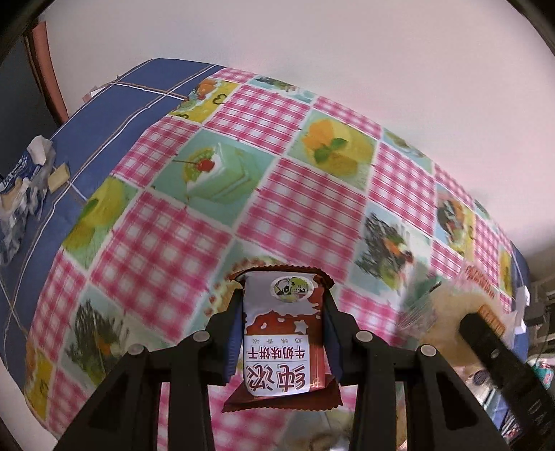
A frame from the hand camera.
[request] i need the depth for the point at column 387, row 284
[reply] Maybe 22.4 cm.
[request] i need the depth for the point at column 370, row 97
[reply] Maybe 30.7 cm.
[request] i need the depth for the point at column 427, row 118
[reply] Maybe 28.3 cm.
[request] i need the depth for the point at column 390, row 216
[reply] Maybe 26.4 cm.
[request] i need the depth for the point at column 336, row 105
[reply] Maybe 33.7 cm.
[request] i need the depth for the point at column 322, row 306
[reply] Maybe 9.7 cm.
